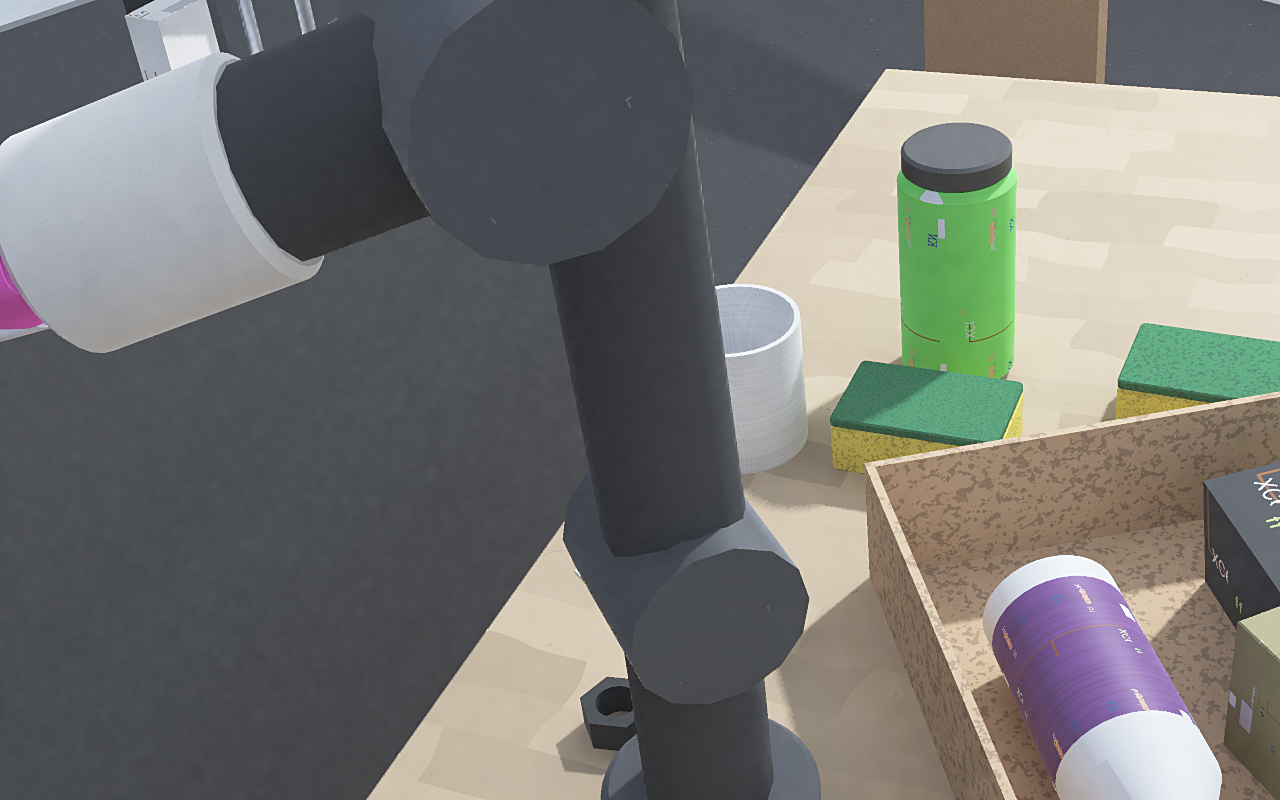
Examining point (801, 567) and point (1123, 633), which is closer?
point (1123, 633)

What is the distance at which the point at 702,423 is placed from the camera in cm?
61.9

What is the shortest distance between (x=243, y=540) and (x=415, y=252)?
0.25 meters

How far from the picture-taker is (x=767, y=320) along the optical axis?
1.01 metres

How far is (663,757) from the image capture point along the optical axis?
0.71 metres

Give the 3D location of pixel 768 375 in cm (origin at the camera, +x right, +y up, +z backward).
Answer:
(7.2, 1.4, -96.0)

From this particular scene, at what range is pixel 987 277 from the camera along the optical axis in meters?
0.99

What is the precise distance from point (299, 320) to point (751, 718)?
0.48 metres

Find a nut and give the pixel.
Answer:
[607,704]

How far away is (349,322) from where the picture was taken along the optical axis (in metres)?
1.12

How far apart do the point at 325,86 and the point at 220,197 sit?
0.129 ft

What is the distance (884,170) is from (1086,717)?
63.5 centimetres

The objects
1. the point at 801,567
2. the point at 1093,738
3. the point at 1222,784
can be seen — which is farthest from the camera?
the point at 801,567

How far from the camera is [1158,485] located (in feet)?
2.93

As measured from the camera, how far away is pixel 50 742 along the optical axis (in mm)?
915

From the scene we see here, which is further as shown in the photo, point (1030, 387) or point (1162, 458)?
point (1030, 387)

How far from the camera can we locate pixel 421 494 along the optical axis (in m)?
1.24

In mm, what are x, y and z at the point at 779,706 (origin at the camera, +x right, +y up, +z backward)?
(68, -149, -837)
